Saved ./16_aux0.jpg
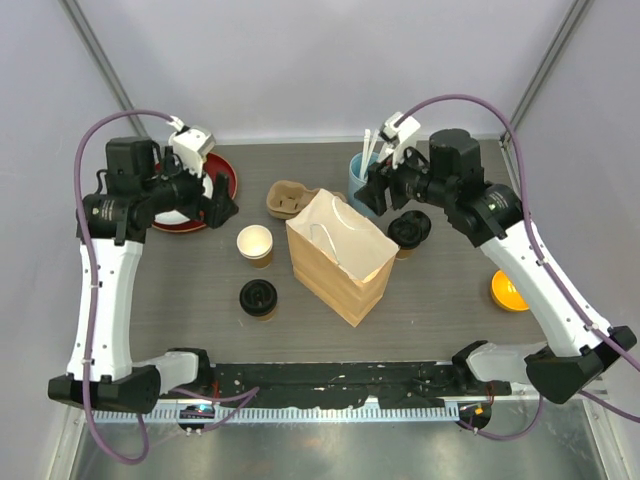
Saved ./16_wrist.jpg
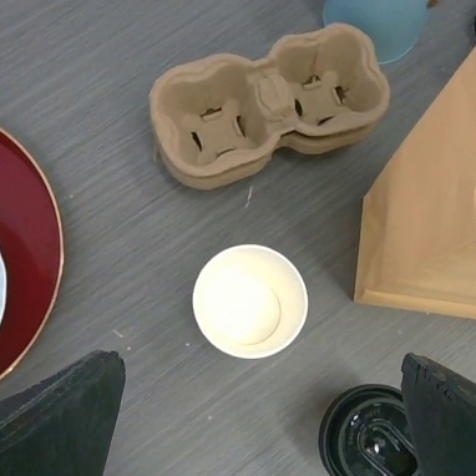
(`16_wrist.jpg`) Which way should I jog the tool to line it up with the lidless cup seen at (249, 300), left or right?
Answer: left
